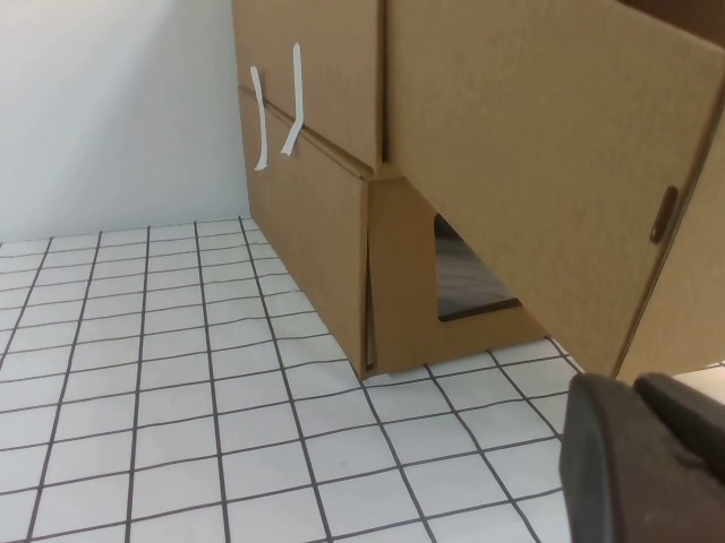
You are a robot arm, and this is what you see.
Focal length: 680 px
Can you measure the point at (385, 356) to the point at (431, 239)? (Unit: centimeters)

8.4 cm

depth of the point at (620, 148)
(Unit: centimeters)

21.5 cm

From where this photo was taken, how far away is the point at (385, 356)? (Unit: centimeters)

45.2 cm

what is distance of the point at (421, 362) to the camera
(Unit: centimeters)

46.4 cm

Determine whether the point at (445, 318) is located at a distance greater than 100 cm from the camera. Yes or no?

no

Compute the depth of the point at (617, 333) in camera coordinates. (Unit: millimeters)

236 mm

